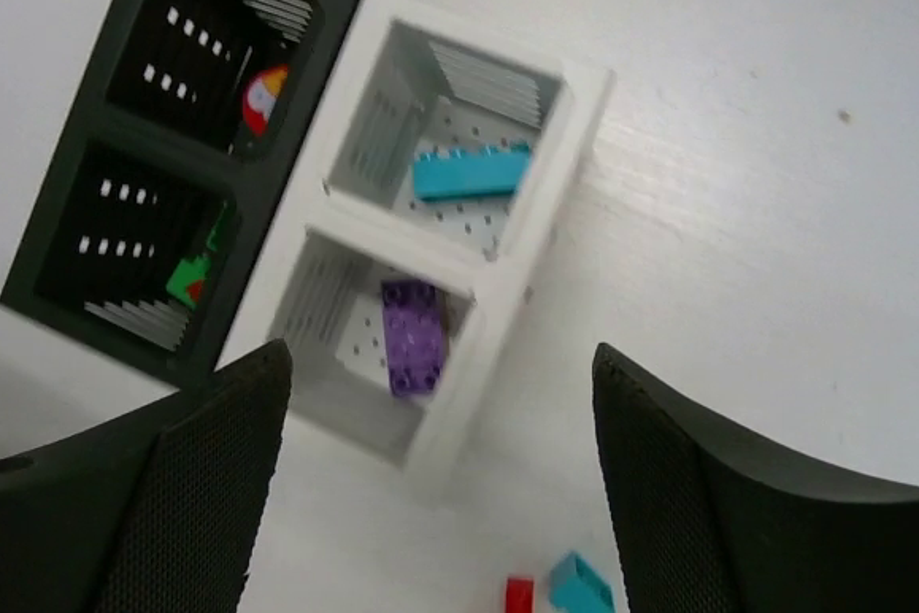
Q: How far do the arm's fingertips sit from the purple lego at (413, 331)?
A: around 187 mm
